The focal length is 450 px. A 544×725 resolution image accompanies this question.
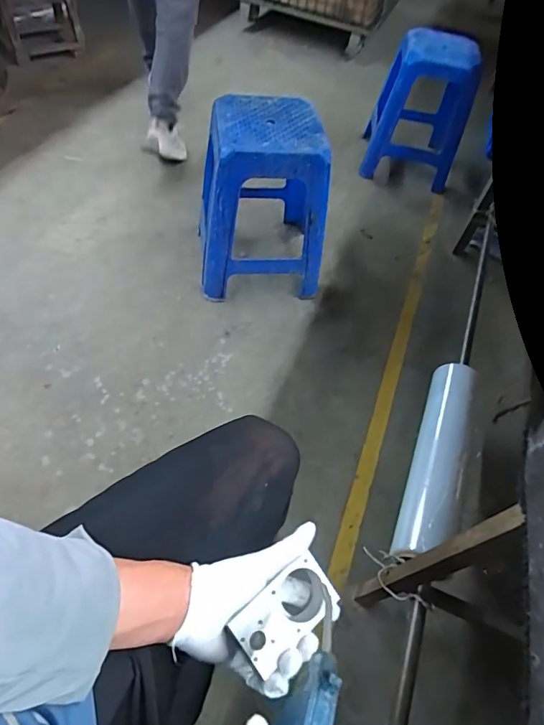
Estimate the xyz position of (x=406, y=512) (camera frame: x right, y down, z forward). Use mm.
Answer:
(237, 265, 797)

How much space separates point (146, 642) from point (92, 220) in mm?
1333

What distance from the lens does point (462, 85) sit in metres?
1.269

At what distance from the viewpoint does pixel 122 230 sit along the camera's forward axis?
1.379 m

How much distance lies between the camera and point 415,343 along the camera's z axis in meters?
1.195

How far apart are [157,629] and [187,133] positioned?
1.427 metres

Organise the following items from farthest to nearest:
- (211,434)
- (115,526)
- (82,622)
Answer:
(211,434)
(115,526)
(82,622)

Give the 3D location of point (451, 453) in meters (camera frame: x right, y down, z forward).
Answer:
(0.341, 0.172, 0.859)

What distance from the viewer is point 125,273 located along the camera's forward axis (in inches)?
50.48

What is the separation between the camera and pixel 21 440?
99.6 cm

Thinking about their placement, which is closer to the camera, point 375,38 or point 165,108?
point 165,108

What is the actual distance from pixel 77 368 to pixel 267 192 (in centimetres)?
70.1

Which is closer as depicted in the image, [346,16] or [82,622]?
[82,622]

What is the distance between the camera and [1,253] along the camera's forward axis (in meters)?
1.265

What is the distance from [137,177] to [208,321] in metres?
0.665

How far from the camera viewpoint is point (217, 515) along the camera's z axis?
1.435 ft

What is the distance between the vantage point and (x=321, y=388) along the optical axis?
1.125m

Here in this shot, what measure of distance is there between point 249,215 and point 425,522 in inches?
38.19

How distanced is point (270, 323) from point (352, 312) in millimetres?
230

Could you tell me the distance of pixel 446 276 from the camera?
1.218 meters

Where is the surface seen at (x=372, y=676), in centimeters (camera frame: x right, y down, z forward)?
(18.3, 57.3, 82.5)

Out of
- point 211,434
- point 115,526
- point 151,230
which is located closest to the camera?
point 115,526

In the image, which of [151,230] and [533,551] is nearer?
[533,551]
